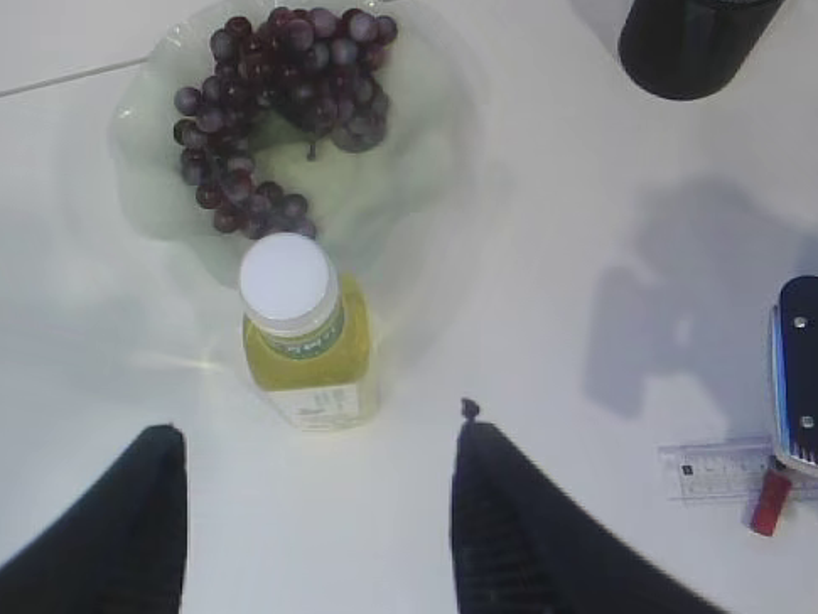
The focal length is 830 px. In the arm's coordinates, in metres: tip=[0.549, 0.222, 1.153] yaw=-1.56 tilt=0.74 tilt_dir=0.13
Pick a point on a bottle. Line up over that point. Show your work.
Bottle: pixel (307, 319)
Going straight down, the gripper lands at: (379, 561)
Error right in the image ~ -0.022 m
Error up in the image ~ 0.086 m
Image right, in the arm's axes = (cos(yaw), sin(yaw)) = (cos(-1.56), sin(-1.56)) = (0.011, -1.000)
Image up, in the arm's axes = (-sin(yaw), cos(yaw)) = (1.000, 0.011)
Move = error right * image right + error up * image up = -0.022 * (0.011, -1.000) + 0.086 * (1.000, 0.011) = (0.086, 0.023) m
New position = tip + move = (0.549, 0.222) + (0.086, 0.023) = (0.635, 0.245) m
Distance to move = sqrt(0.086**2 + 0.023**2) = 0.089 m
Lined up before moving (within 0.02 m)? 0.089 >= 0.02, so no
